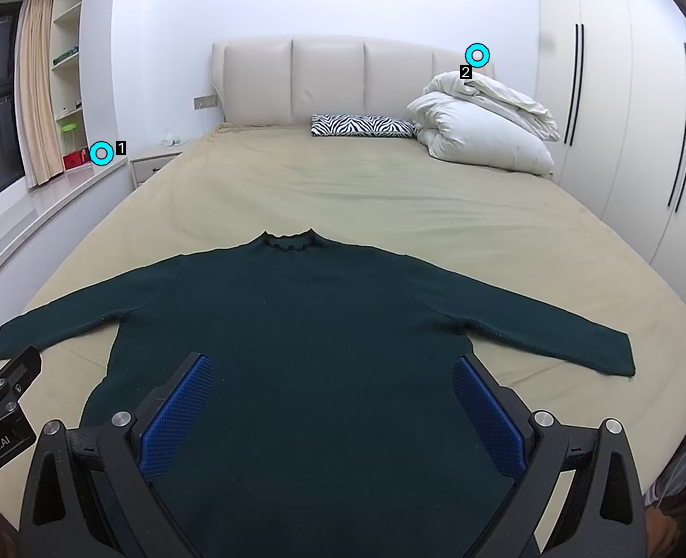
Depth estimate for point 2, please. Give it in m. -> 1.62
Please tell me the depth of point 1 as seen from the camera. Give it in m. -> 1.56
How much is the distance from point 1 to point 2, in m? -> 3.05
